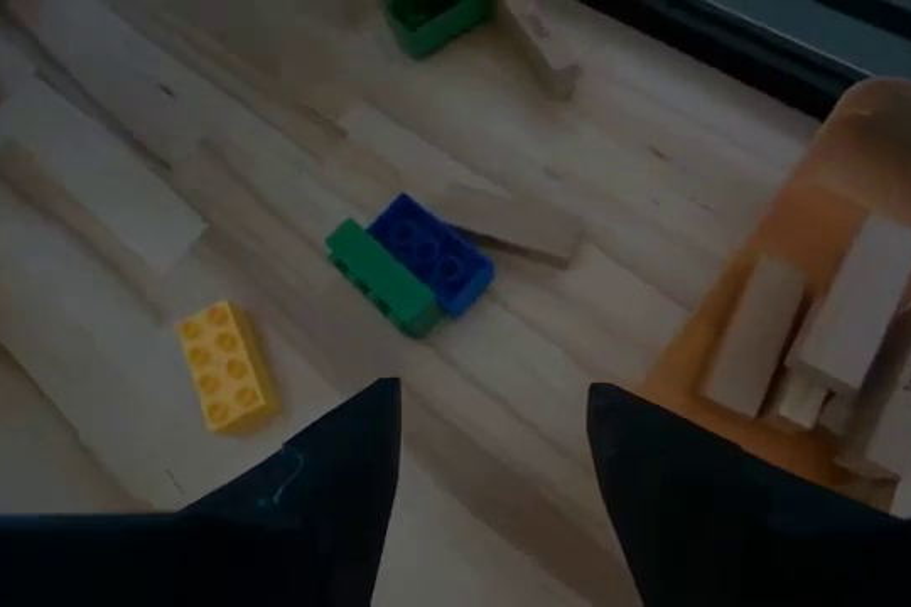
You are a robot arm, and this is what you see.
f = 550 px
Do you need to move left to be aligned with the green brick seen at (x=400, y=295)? yes
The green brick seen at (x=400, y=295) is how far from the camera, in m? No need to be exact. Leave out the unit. 0.26
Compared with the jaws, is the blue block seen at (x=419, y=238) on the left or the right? left
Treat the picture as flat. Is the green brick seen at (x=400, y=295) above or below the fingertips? above
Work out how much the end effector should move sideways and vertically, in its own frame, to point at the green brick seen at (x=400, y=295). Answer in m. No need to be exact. 0.03 left, 0.03 down
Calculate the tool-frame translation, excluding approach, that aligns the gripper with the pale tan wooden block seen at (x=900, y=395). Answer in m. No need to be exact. 0.16 right, 0.05 down
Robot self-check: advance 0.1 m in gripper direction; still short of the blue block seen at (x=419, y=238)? yes
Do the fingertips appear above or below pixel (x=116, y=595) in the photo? above
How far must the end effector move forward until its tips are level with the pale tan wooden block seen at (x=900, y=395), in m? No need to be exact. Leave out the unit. 0.09
